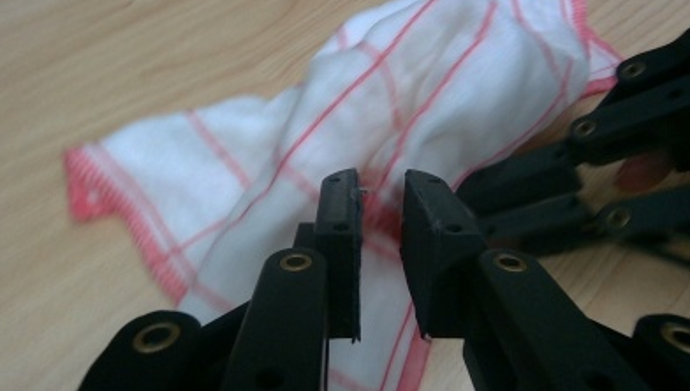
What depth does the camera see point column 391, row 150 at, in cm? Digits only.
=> 11.0
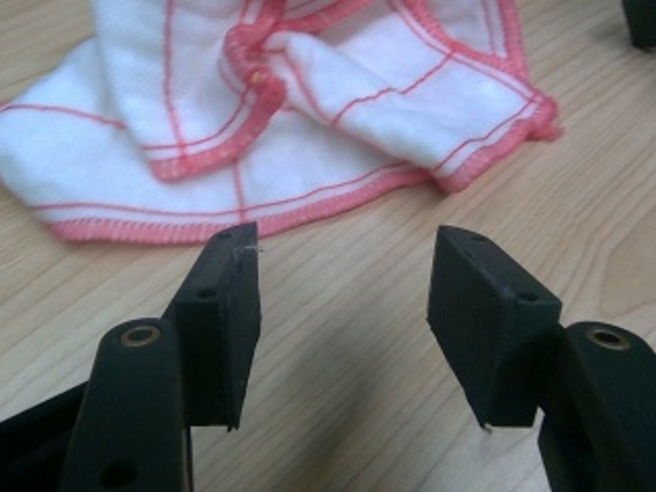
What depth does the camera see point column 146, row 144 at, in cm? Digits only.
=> 14.6
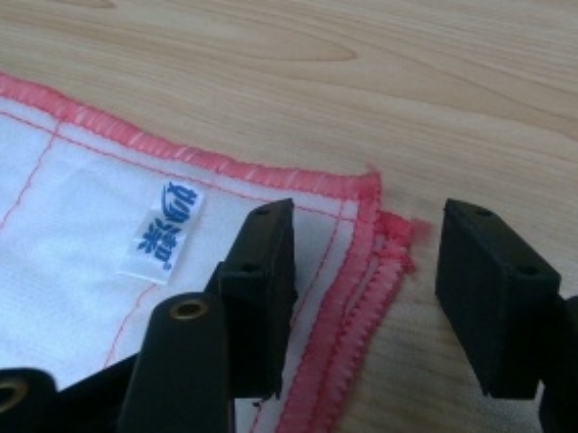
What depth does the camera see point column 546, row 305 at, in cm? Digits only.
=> 6.6
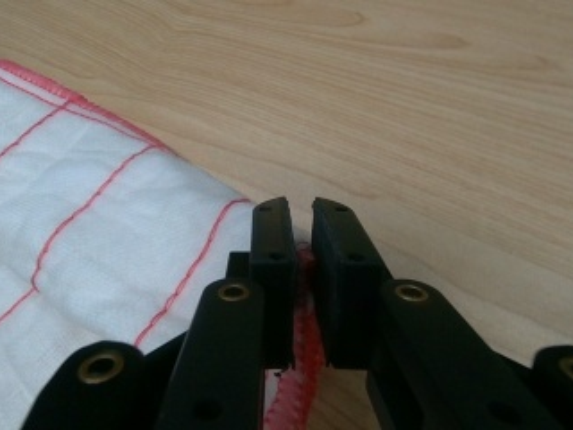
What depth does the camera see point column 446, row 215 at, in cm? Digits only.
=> 14.2
